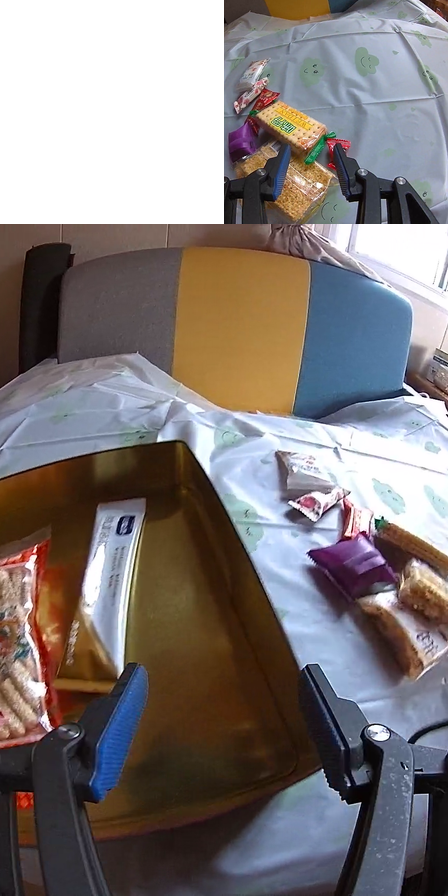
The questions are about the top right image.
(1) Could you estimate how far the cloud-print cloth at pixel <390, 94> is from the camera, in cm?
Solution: 19.0
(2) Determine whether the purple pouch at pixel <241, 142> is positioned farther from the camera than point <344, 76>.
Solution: no
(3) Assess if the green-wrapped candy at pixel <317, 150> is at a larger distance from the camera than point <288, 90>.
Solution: no
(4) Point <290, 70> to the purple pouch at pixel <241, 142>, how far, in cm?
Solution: 15.0
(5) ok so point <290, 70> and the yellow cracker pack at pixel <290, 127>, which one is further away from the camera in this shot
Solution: point <290, 70>
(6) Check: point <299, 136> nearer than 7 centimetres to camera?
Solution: no
